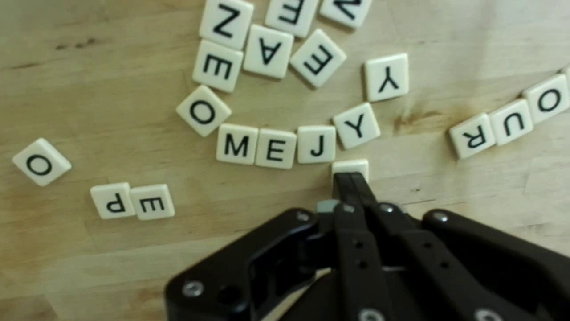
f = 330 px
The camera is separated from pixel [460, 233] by 11.0 cm.
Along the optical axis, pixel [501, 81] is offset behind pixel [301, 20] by 2.1 cm.
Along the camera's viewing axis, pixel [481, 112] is 16.3 cm out.
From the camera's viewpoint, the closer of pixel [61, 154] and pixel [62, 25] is pixel [62, 25].
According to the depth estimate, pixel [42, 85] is 14.5 cm from the camera.
